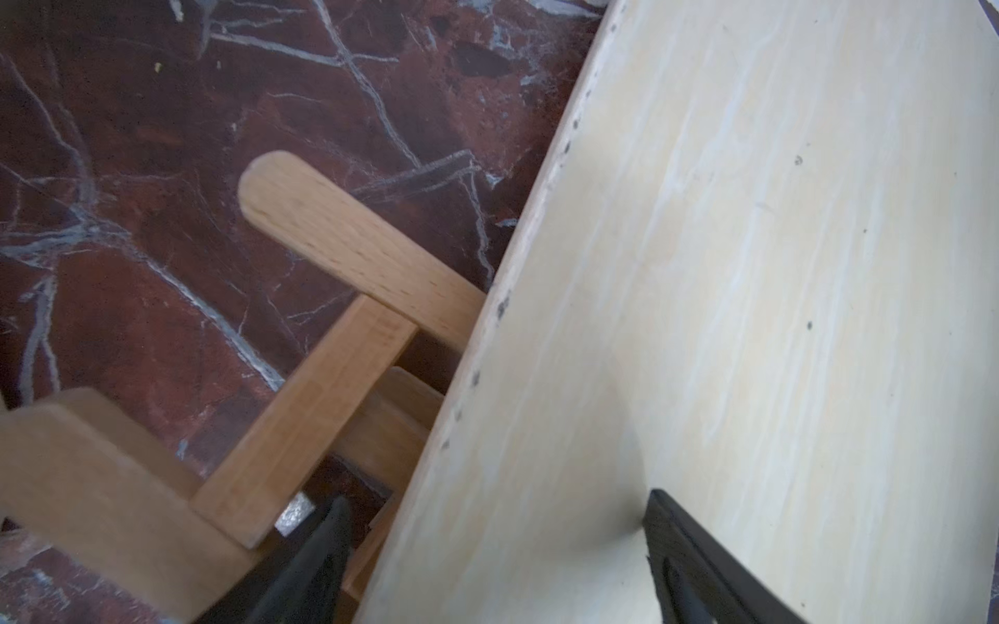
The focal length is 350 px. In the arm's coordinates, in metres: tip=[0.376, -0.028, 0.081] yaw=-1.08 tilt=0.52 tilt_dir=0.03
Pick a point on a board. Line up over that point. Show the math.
Board: pixel (733, 343)
Spot straight below the gripper: (497, 508)
Gap right in the picture ≈ 0.076 m
Gap up in the picture ≈ 0.041 m
Picture right, in the arm's axes = (cos(yaw), sin(yaw)) = (cos(-1.08), sin(-1.08)) = (0.471, -0.882)
Picture up, in the arm's axes = (-sin(yaw), cos(yaw)) = (0.882, 0.471)
Move = gap right × picture right + gap up × picture up = 0.076 × (0.471, -0.882) + 0.041 × (0.882, 0.471) = (0.072, -0.048) m
Target = tip + move = (0.376, -0.028) + (0.072, -0.048) = (0.448, -0.076) m
Distance to move = √(0.072² + (-0.048)²) = 0.087 m
Lined up already (within 0.02 m)? 0.087 ≥ 0.02, so no
